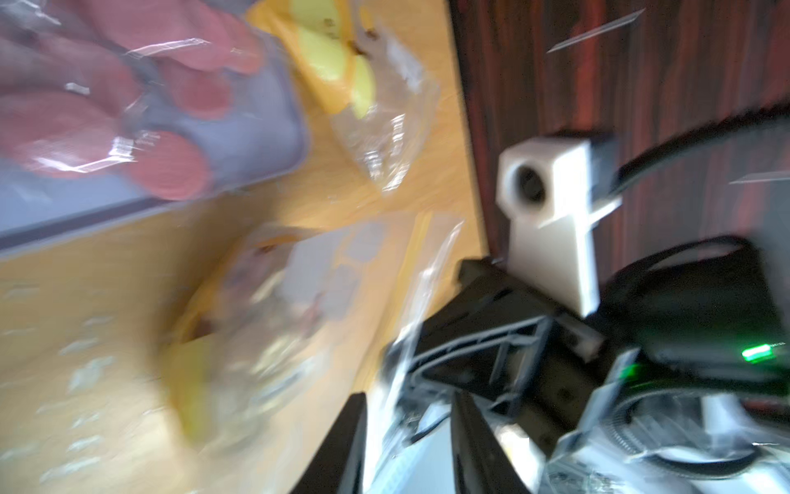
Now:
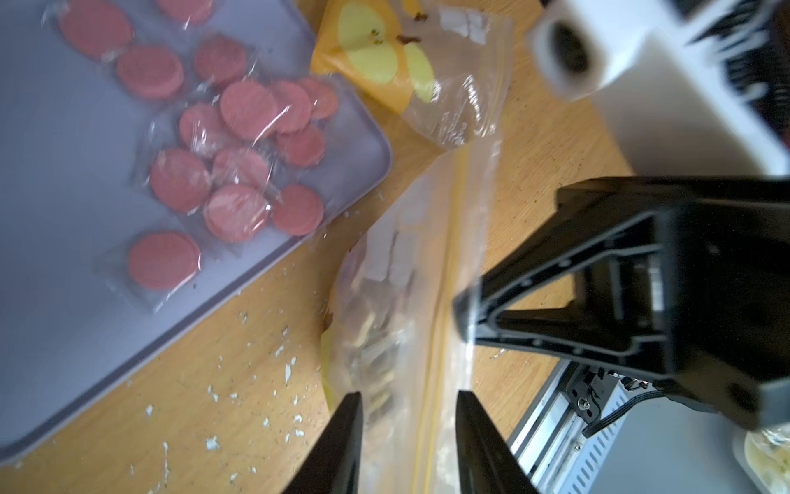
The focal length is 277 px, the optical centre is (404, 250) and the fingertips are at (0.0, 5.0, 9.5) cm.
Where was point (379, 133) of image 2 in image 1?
[298, 120]
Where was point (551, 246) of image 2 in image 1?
[471, 323]
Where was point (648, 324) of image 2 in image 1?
[507, 388]
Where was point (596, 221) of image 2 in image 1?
[505, 313]
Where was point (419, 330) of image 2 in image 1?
[332, 365]
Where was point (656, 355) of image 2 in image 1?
[505, 408]
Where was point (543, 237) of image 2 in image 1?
[464, 313]
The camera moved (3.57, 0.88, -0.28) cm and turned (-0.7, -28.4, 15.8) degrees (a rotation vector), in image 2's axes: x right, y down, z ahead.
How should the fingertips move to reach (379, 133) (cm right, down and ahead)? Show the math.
Same point in image 1: (298, 120)
Lens distortion: small, but non-square pixels can throw off triangulation
Depth by eye ~ 29.3 cm
Right of the camera ~ -2.7 cm
Down from the camera ~ -11.5 cm
Offset = (right, down, depth) - fingertips = (-2.7, -11.5, 29.3) - (0.0, 5.0, 9.5) = (-2.7, -16.5, 19.8) cm
Is that point where the fingertips would close? no
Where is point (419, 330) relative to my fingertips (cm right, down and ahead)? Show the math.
Same point in image 1: (332, 365)
Lens distortion: small
Corrected for the turn = (332, 365) rotated by (0.7, 28.4, -15.8) degrees = (505, 360)
Disparity in x = 505 - 419 = 86 px
Pixels from centre = 505 - 404 = 101 px
Depth = (focal length * move right - pixels from centre * move ahead) / disparity = (277 * 3.57 - 101 * (-0.28)) / 86 = (988.89 - (-28.28)) / 86 = 1017.17 / 86 = 11.8 cm
Right of the camera ~ 0.7 cm
Down from the camera ~ 3.2 cm
Offset = (right, down, depth) - fingertips = (0.7, 3.2, 11.8) - (0.0, 5.0, 9.5) = (0.7, -1.8, 2.3) cm
Is that point where the fingertips would close? no
